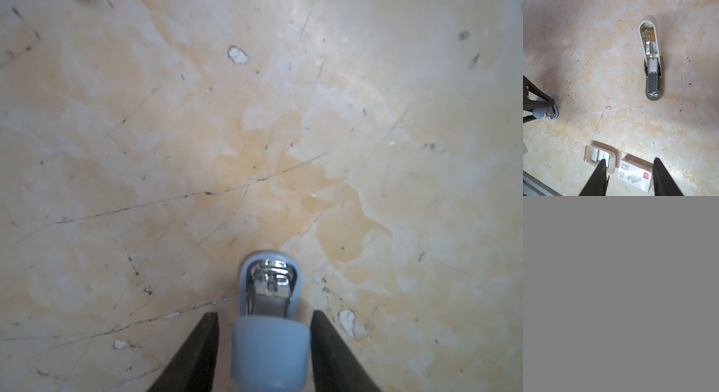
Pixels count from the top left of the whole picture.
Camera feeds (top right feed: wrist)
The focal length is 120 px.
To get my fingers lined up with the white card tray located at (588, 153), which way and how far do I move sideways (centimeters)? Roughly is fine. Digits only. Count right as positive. -8
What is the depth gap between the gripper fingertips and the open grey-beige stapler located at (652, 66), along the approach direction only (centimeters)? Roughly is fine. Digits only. 13
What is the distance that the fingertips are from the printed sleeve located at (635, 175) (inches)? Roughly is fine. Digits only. 5
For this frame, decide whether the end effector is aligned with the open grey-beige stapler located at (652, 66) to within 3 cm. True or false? false
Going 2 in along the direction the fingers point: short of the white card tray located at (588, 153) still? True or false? true
